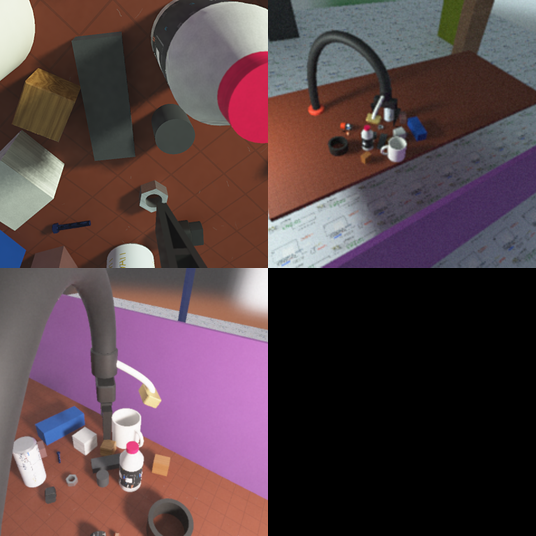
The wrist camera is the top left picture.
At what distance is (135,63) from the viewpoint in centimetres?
22.9

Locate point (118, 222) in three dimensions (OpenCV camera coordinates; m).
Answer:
(-0.017, 0.095, 0.307)

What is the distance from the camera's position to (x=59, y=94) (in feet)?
0.666

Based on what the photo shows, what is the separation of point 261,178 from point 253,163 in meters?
0.021

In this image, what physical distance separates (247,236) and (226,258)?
39 mm

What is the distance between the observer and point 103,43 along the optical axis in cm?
20.2

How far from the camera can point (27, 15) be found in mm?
195

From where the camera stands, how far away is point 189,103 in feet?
0.435

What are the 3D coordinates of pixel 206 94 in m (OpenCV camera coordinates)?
(0.030, -0.016, 0.118)

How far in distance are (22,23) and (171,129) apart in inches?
5.01

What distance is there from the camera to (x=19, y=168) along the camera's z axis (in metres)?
0.218

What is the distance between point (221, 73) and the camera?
0.109m

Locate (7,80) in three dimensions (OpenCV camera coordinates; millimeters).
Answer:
(-102, -43, 231)

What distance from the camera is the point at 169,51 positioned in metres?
0.138

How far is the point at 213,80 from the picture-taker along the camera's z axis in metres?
0.112
